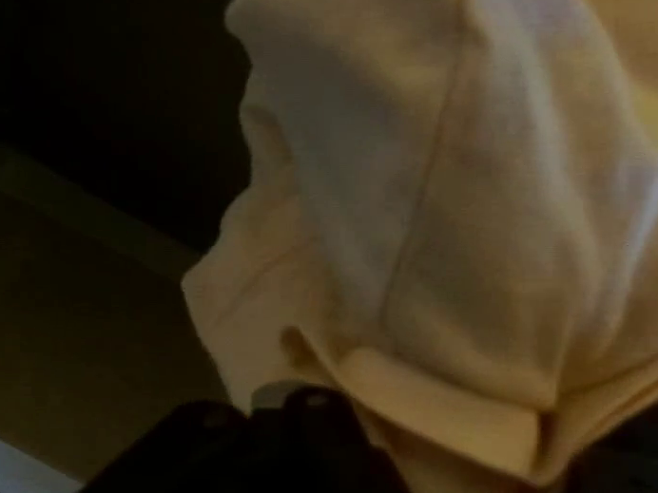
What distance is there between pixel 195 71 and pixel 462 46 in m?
0.394

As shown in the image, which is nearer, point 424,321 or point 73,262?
point 424,321

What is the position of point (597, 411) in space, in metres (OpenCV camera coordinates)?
(0.046, 0.029, 0.125)

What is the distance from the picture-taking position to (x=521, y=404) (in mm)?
128

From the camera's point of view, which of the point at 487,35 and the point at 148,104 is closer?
the point at 487,35

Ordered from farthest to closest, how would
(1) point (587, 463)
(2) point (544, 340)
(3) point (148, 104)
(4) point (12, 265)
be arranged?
(3) point (148, 104) → (4) point (12, 265) → (2) point (544, 340) → (1) point (587, 463)

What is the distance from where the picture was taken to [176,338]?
47.2 cm

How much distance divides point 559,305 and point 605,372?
1.7cm

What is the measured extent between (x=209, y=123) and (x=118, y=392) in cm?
20.2

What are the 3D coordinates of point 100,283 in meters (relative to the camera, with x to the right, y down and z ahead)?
(-0.157, 0.025, 0.467)

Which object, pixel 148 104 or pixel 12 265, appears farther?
pixel 148 104

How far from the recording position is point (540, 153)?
0.119 m

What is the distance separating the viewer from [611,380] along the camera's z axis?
12.9 cm

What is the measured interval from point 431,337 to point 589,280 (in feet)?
0.093

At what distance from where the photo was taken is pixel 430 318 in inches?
5.10

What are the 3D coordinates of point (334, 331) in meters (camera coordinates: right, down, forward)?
(0.001, 0.018, 0.143)

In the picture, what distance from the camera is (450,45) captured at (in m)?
0.118

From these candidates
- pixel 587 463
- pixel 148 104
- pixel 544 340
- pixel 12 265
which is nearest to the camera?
pixel 587 463

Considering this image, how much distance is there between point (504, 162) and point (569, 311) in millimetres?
28

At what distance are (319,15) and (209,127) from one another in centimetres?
39.2

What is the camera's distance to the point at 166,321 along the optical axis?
0.478 m

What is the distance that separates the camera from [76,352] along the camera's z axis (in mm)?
427

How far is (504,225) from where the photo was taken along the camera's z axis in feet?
0.395
